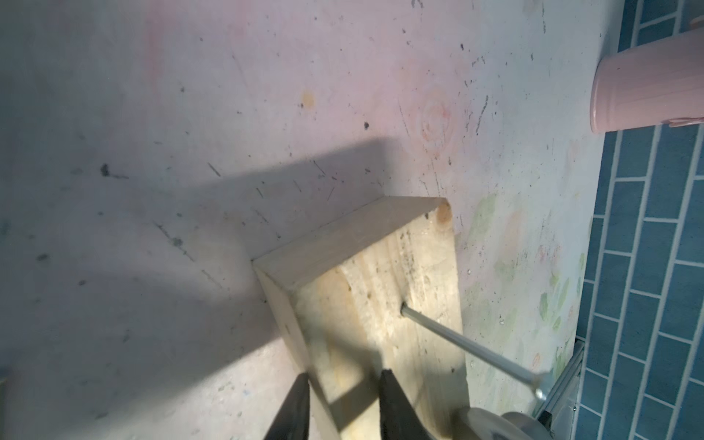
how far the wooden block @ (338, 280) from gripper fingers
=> about 4.2 centimeters
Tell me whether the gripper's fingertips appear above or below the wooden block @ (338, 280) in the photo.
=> below
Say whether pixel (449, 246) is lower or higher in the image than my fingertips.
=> higher
